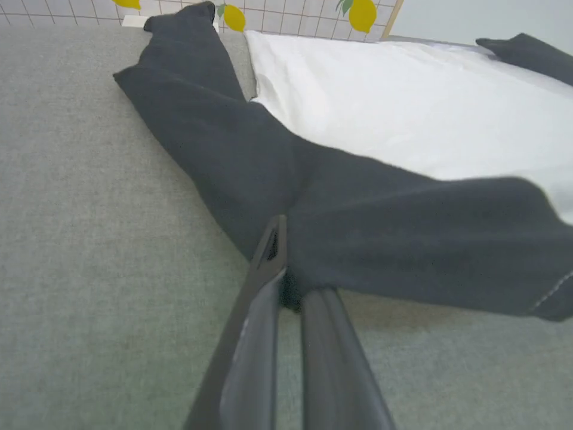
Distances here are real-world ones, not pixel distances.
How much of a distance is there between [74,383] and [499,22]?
1.413 m

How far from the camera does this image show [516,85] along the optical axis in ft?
1.054

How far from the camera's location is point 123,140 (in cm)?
18.6

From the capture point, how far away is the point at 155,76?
20.7cm

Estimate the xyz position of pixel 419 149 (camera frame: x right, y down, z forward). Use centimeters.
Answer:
(10.1, -5.1, 22.5)

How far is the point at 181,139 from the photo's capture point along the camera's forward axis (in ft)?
0.588

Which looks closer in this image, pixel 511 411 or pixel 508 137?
pixel 511 411

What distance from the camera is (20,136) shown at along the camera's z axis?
6.96 inches

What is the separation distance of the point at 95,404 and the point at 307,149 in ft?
0.530

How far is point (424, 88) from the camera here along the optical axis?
28.0 cm

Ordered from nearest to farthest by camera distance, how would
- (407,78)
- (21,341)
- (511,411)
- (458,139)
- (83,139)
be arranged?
(21,341) < (511,411) < (83,139) < (458,139) < (407,78)

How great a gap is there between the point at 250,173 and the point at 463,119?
8.19 inches

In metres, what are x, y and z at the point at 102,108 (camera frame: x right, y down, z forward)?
(-0.131, -0.076, 0.199)

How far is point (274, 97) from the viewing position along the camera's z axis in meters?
0.234

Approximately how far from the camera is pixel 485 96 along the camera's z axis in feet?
0.955

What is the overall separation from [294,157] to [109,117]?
13.3 centimetres

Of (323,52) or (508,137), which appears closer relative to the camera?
(508,137)

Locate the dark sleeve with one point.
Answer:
[373,221]
